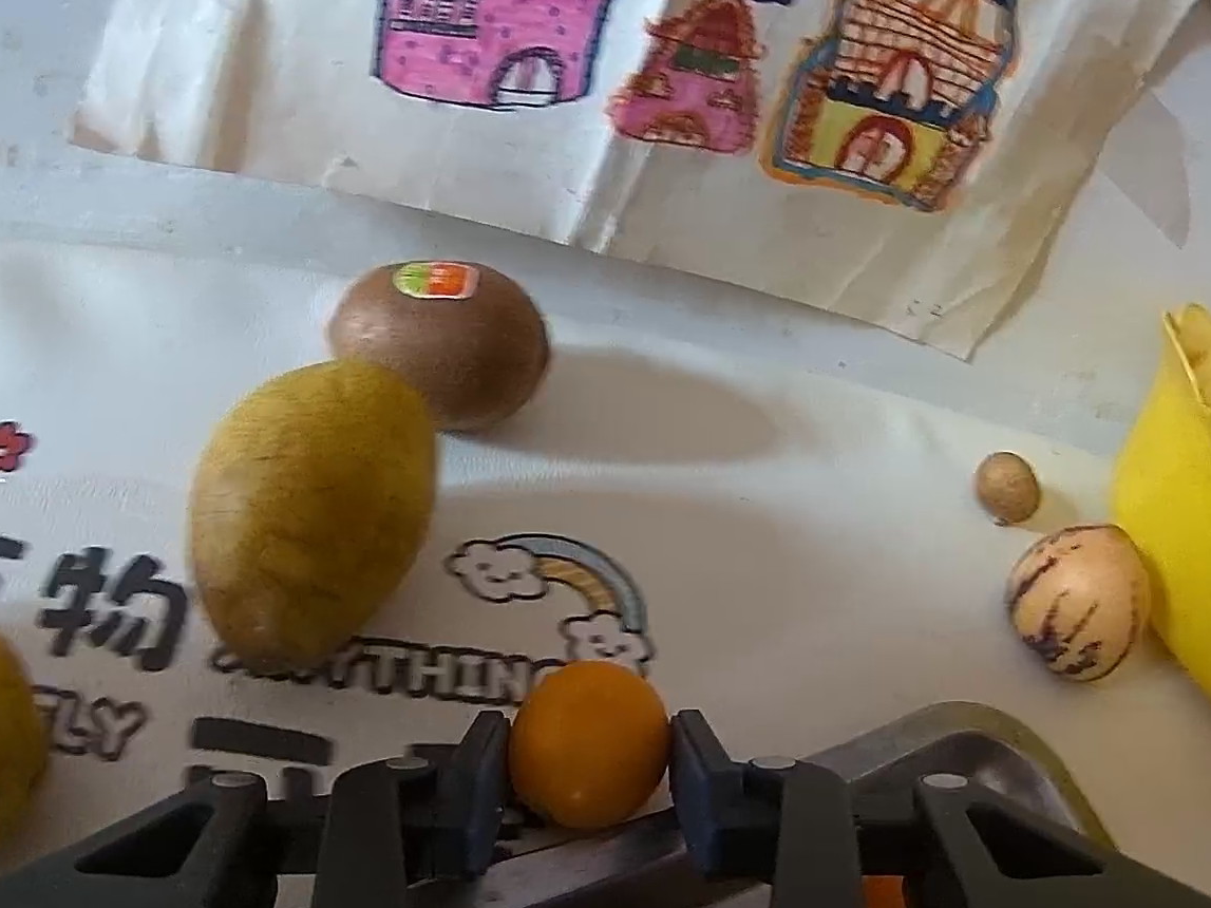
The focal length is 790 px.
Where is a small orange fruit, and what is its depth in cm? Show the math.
Location: (589, 736)
Opposite edges: (589, 661), (589, 828)
Size in pixels = 828 − 661 = 167 px
Physical size ≈ 3.1 cm
Depth = focal length × physical size ÷ size in pixels = 790 × 3.1 ÷ 167 = 14.7 cm
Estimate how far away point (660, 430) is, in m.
0.269
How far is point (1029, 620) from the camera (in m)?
0.236
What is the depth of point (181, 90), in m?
0.207
